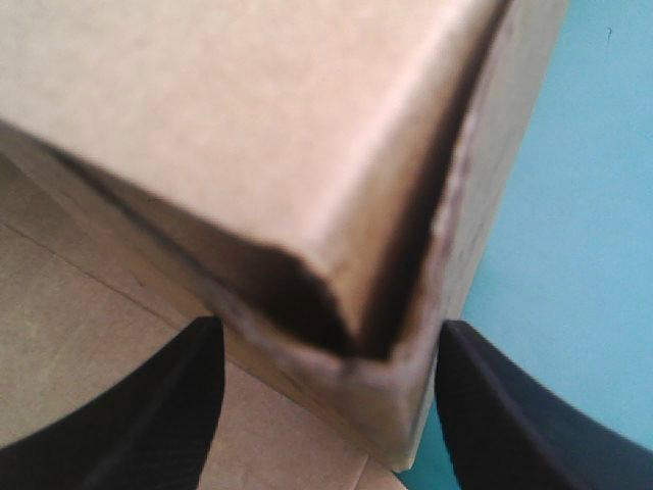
Prompt: The spot at pixel x=579, y=252 is how far from the spot at pixel x=319, y=474 (centimeters)? A rough figure will do.
Response: Around 14 cm.

Prompt: Tell me the distance from the viewpoint to the spot at pixel x=213, y=419. (in centimeters) A rough figure will do.
Response: Around 11 cm.

Prompt: Let me know the depth of the spot at pixel x=319, y=474. (in centimeters) A rough figure will do.
Response: Around 21 cm.

Prompt: quick check: the spot at pixel x=204, y=345 or the spot at pixel x=515, y=240 closer to cam?
Response: The spot at pixel x=204, y=345.

